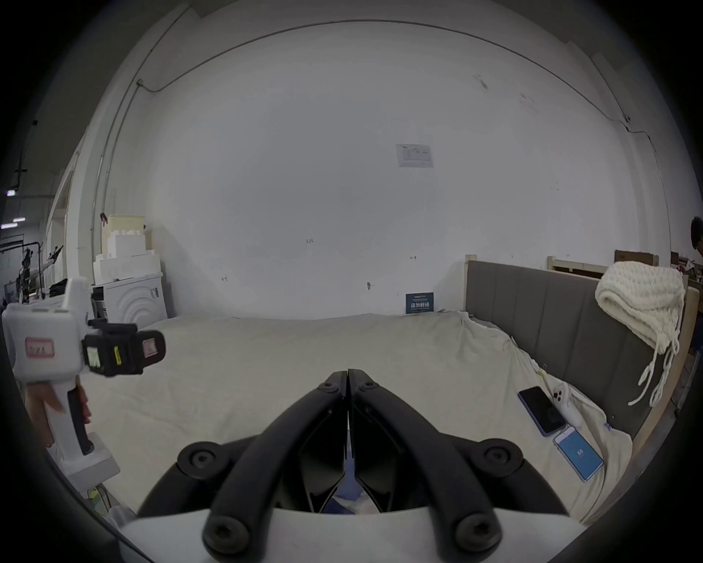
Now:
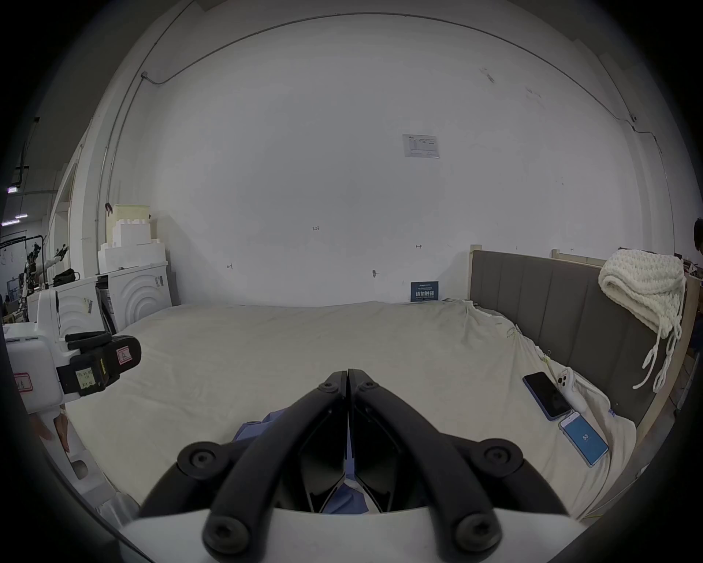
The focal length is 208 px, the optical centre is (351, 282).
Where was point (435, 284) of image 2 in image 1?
[430, 295]
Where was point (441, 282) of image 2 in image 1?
[437, 293]
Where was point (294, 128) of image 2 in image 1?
[288, 138]
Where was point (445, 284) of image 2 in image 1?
[440, 295]
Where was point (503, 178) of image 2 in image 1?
[498, 186]
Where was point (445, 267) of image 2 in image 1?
[440, 278]
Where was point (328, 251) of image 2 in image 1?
[323, 264]
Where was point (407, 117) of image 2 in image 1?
[400, 126]
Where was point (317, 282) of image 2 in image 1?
[312, 294]
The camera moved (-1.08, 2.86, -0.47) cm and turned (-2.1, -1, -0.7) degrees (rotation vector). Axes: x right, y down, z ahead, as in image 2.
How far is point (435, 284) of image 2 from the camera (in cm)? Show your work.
Same point in image 1: (430, 295)
Lens distortion: small
Corrected for the turn = (430, 295) rotated by (2.1, 1, 0.7) degrees = (434, 288)
Parallax in y = 288 - 284 = 4 px, too small to triangulate
Depth ≈ 121.4 cm
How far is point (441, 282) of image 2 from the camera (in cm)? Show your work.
Same point in image 1: (437, 293)
Lens distortion: small
Corrected for the turn = (437, 293) rotated by (2.1, 1, 0.7) degrees = (441, 286)
Parallax in y = 286 - 282 = 4 px, too small to triangulate
Depth ≈ 120.9 cm
